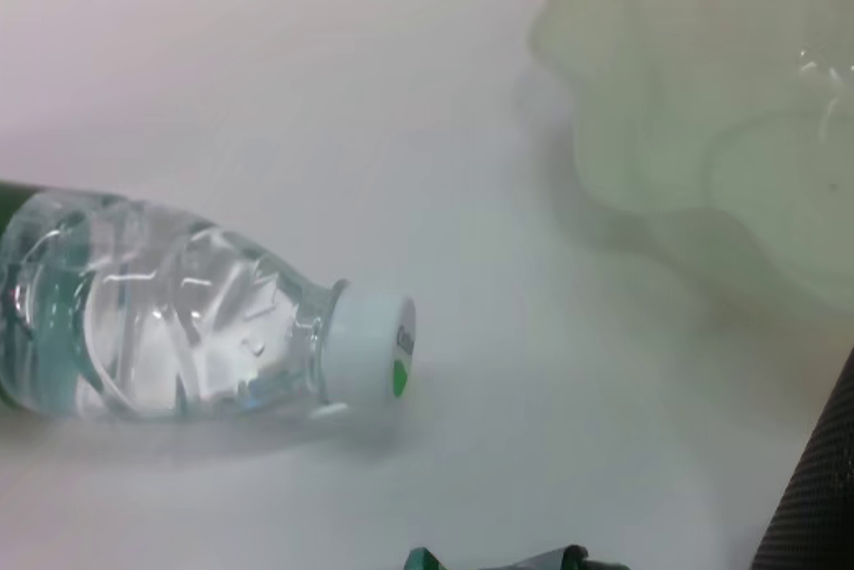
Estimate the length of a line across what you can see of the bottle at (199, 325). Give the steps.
Real size ≈ 5.2 cm
Edges: (191, 420), (208, 220)
Apparent size = √((208 - 191)² + (420 - 220)²) = 201 px
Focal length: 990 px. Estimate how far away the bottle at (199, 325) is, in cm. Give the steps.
Depth = focal length · real size / apparent size = 990 · 5.2 / 201 = 25.6 cm
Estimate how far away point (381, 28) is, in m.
0.41
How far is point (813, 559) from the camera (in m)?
0.21
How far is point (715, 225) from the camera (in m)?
0.32
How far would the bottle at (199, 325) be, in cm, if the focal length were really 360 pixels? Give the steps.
Depth = focal length · real size / apparent size = 360 · 5.2 / 201 = 9.3 cm
